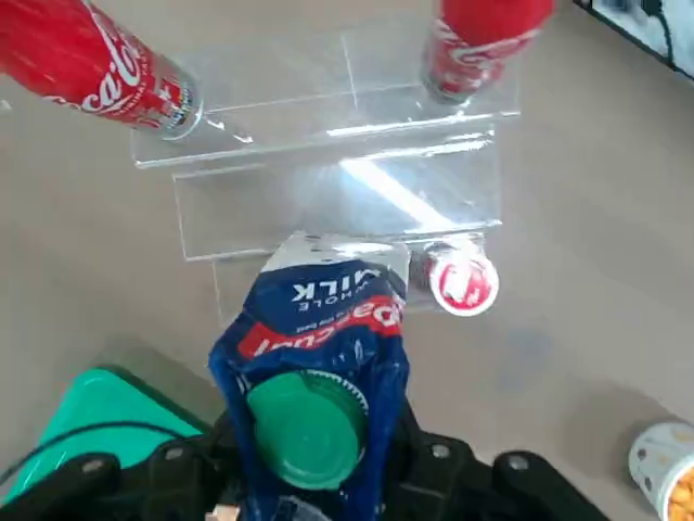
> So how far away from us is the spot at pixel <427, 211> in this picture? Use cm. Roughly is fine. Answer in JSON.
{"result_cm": 45}
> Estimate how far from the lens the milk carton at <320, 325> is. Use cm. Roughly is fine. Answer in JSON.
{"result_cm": 11}
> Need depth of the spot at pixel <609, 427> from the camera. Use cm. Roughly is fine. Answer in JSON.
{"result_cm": 48}
